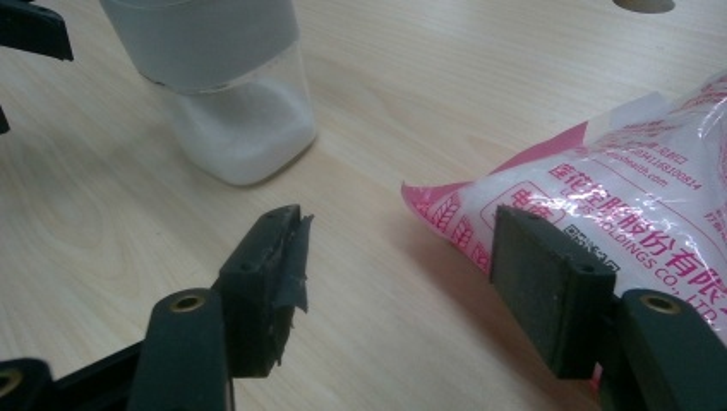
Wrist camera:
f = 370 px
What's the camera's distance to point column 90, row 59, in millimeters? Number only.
351
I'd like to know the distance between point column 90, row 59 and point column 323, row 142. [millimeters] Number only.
275
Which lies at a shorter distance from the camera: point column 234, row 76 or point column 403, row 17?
point column 234, row 76
